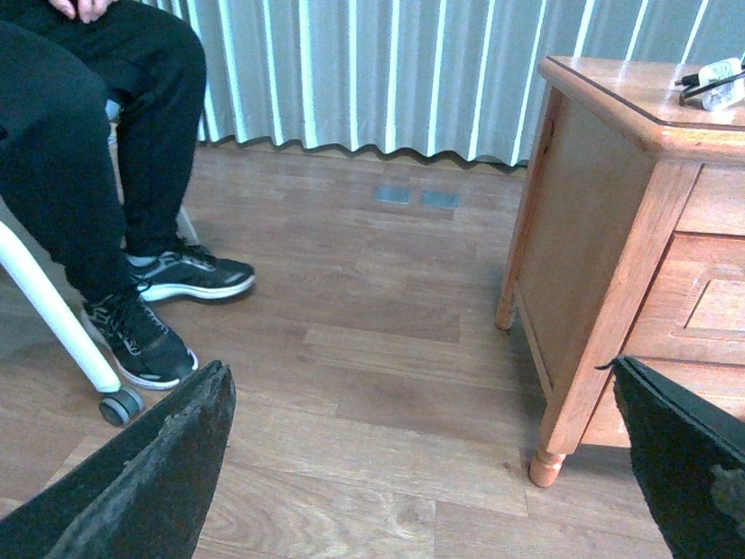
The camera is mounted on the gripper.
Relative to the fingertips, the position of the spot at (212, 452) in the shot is lower.
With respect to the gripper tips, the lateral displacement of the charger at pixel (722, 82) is 11.3 in right.
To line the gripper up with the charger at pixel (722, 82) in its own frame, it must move 0.9 in up.
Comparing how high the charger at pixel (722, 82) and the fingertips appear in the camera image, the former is higher.
